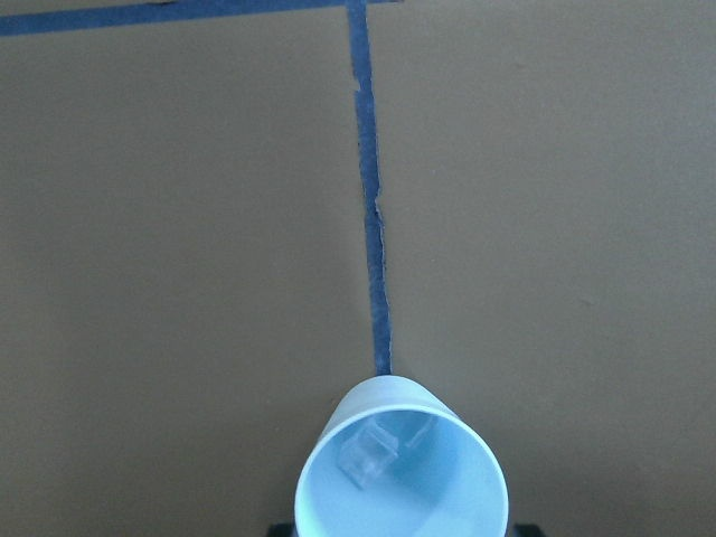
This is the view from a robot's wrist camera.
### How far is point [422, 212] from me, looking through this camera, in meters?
0.288m

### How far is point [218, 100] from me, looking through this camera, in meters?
0.286m

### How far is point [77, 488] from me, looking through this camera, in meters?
0.295m

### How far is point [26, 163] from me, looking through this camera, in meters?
0.289m

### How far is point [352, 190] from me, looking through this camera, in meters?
0.288m

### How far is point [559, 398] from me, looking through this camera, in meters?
0.291m

